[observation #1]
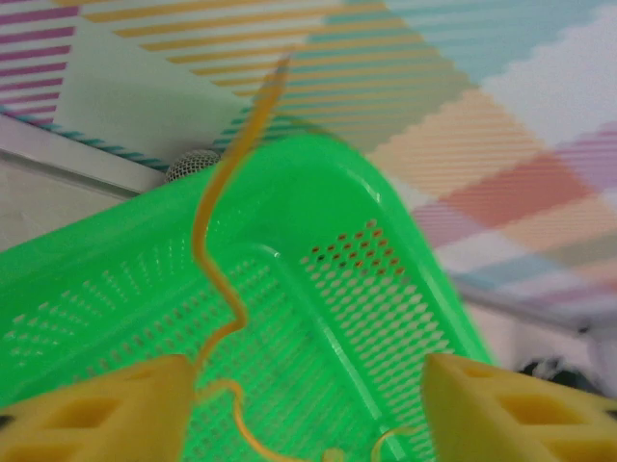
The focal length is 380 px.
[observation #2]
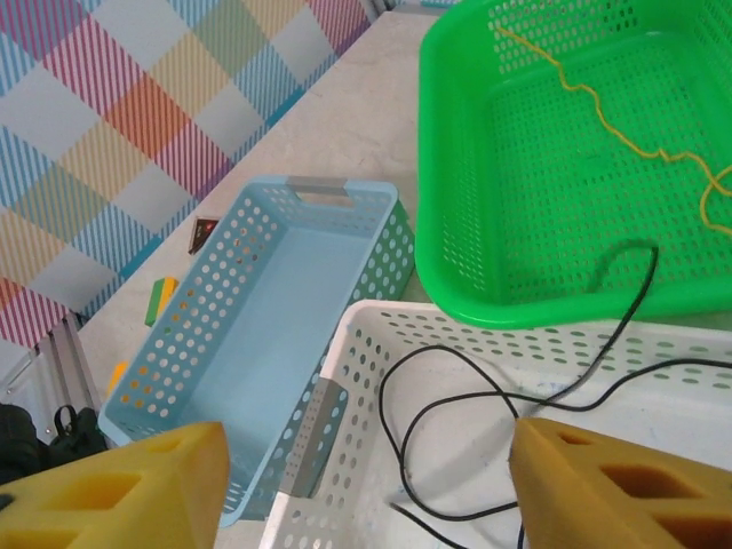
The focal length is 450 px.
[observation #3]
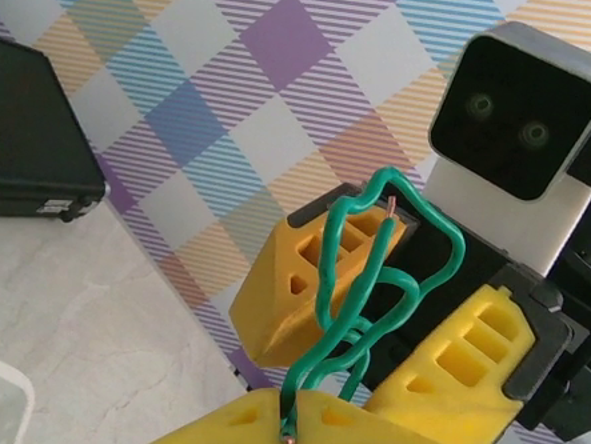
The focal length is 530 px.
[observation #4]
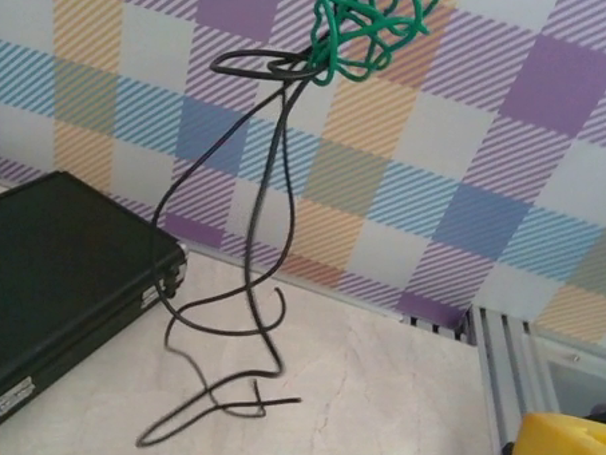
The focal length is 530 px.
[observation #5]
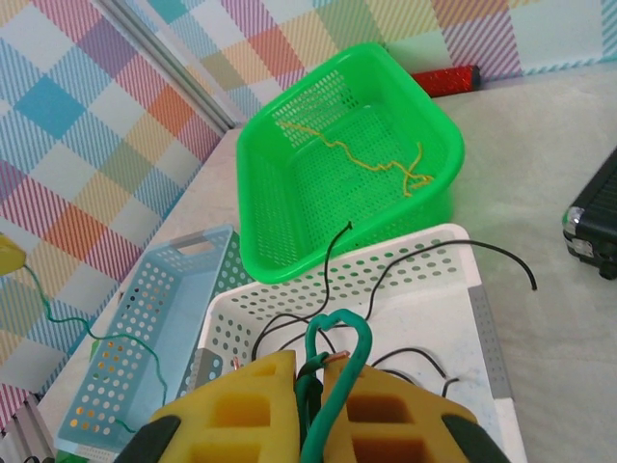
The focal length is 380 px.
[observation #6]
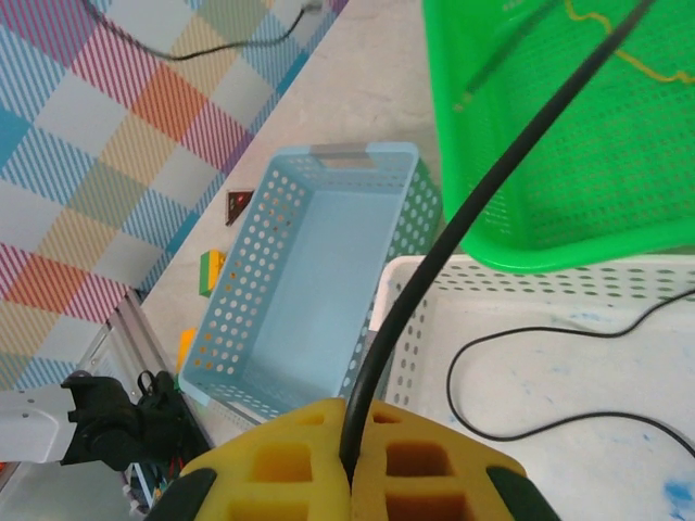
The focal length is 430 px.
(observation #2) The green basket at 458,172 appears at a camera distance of 39.9 centimetres.
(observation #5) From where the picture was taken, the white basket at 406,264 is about 36.6 centimetres away.
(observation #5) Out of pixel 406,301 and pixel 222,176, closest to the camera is pixel 406,301.
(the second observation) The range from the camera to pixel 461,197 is 38.9 centimetres.
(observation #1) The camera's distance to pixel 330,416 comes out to 27.3 centimetres.
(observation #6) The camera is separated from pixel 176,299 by 66.8 centimetres.
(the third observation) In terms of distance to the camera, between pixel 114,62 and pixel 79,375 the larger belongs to pixel 114,62.
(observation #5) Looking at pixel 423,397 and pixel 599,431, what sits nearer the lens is pixel 423,397.
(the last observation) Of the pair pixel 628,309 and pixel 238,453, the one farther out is pixel 628,309.
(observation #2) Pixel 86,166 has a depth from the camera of 63.0 centimetres.
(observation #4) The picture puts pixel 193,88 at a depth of 63.6 centimetres.
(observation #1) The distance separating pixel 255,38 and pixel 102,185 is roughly 13.4 centimetres.
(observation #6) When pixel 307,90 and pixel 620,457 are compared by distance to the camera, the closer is pixel 620,457.
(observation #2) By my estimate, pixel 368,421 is 36.1 centimetres from the camera.
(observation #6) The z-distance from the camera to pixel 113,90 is 60.7 centimetres.
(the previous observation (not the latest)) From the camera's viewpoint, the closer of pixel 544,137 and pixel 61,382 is pixel 544,137.
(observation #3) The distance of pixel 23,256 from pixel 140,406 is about 19.3 centimetres.
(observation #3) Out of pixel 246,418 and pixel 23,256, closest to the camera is pixel 246,418.
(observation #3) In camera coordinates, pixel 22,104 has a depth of 53.6 centimetres.
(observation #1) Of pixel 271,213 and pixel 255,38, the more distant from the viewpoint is pixel 271,213.
